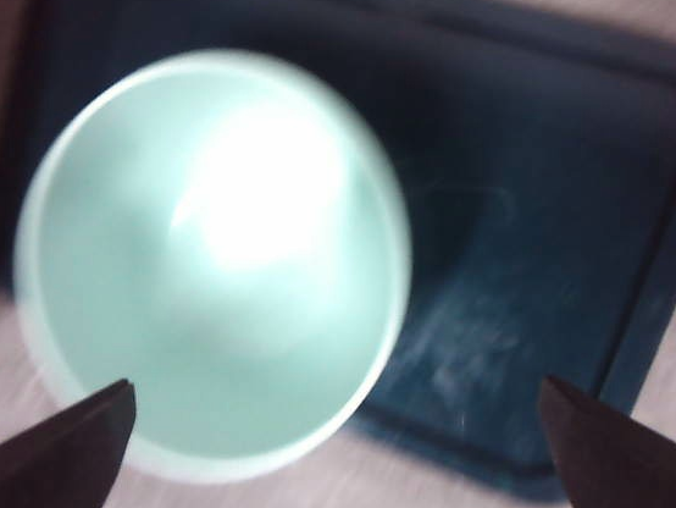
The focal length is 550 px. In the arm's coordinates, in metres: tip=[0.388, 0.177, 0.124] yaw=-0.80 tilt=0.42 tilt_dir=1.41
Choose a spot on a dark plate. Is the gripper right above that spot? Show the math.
Dark plate: pixel (547, 242)
Going straight down, the gripper lands at: (370, 364)
Error right in the image ≈ 0.052 m
Error up in the image ≈ 0.036 m
Image right, in the arm's axes = (cos(yaw), sin(yaw)) = (cos(-0.80), sin(-0.80)) = (0.697, -0.717)
Image up, in the arm's axes = (-sin(yaw), cos(yaw)) = (0.717, 0.697)
Move = error right × image right + error up × image up = 0.052 × (0.697, -0.717) + 0.036 × (0.717, 0.697) = (0.062, -0.012) m
New position = tip + move = (0.388, 0.177) + (0.062, -0.012) = (0.450, 0.165) m
Distance to move = √(0.062² + (-0.012)²) = 0.063 m
Lined up (within 0.02 m)? 0.063 ≥ 0.02, so no
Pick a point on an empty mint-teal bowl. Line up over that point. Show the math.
Empty mint-teal bowl: pixel (211, 266)
Going straight down, the gripper lands at: (370, 364)
Error right in the image ≈ -0.074 m
Error up in the image ≈ 0.024 m
Image right, in the arm's axes = (cos(yaw), sin(yaw)) = (cos(-0.80), sin(-0.80)) = (0.697, -0.717)
Image up, in the arm's axes = (-sin(yaw), cos(yaw)) = (0.717, 0.697)
Move = error right × image right + error up × image up = -0.074 × (0.697, -0.717) + 0.024 × (0.717, 0.697) = (-0.034, 0.070) m
New position = tip + move = (0.388, 0.177) + (-0.034, 0.070) = (0.354, 0.247) m
Distance to move = √((-0.034)² + 0.070²) = 0.078 m
Lined up before moving (within 0.02 m)? 0.078 ≥ 0.02, so no
